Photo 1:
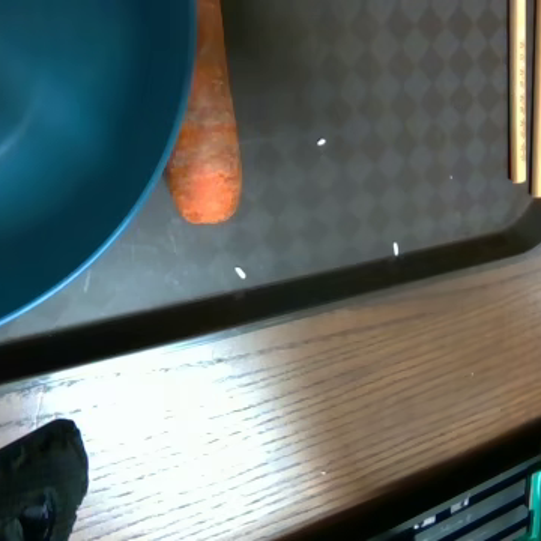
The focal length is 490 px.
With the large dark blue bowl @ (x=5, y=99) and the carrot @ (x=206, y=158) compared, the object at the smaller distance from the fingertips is the carrot.
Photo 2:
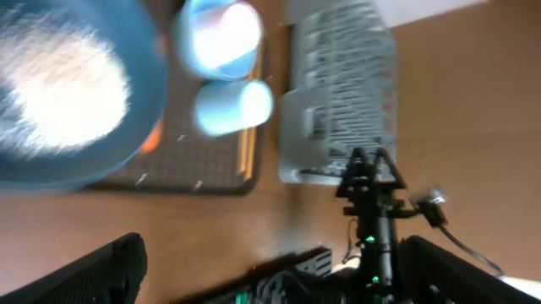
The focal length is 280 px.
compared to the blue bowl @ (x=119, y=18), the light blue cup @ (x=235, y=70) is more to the right in this shot.
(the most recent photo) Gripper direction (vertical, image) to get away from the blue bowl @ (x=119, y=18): down.
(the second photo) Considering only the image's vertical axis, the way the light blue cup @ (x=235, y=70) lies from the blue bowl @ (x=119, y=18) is down.
